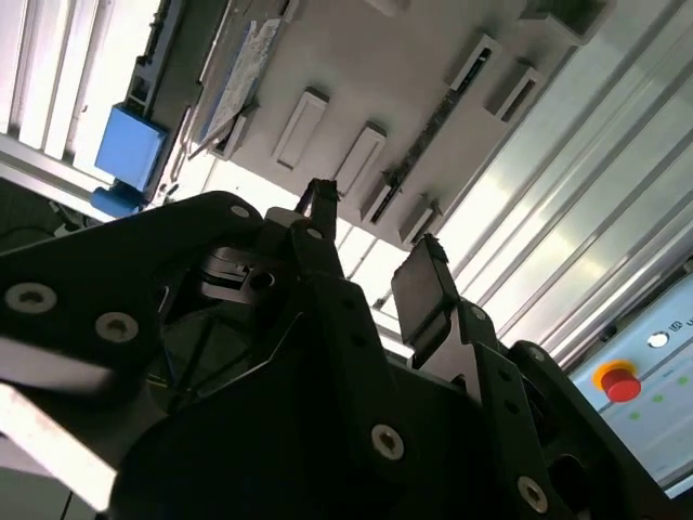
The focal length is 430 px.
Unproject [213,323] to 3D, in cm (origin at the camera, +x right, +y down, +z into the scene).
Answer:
(-42.2, 21.1, 138.7)

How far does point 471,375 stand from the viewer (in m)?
0.09

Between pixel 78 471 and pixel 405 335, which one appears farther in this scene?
pixel 405 335

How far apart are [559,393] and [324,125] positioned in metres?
0.25

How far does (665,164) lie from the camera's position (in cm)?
32.5

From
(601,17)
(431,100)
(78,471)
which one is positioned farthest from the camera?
(431,100)

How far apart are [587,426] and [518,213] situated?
0.28m

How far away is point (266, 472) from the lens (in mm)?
61

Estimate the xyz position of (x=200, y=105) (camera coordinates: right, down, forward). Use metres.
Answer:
(-0.056, -0.060, 0.167)

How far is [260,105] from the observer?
0.977 ft

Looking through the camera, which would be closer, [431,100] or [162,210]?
[162,210]

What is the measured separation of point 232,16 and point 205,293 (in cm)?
10.5

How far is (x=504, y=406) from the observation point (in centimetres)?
8.3

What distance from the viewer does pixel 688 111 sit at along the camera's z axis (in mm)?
306

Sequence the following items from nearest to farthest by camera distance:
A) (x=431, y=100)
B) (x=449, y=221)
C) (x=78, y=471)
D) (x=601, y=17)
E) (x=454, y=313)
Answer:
1. (x=78, y=471)
2. (x=454, y=313)
3. (x=601, y=17)
4. (x=431, y=100)
5. (x=449, y=221)

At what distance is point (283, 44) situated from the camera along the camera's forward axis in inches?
10.96

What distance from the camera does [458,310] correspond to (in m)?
0.12

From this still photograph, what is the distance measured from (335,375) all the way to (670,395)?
0.47m

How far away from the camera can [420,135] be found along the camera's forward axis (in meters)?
0.31

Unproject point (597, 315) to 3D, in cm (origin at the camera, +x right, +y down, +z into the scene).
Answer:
(23.6, 5.4, 39.8)

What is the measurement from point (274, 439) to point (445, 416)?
0.04 meters

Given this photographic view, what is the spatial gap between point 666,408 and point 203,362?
49.91 inches

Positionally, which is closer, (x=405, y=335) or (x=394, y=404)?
(x=394, y=404)
